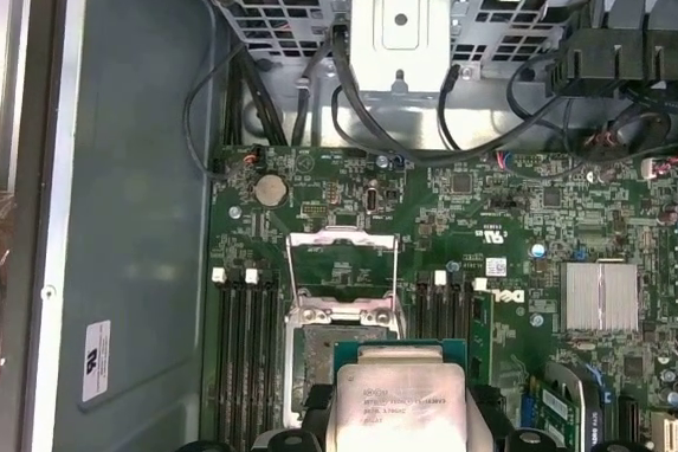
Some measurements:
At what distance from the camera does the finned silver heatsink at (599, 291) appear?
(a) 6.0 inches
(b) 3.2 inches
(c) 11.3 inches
c

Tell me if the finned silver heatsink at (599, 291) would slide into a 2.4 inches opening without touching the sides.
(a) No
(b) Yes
b

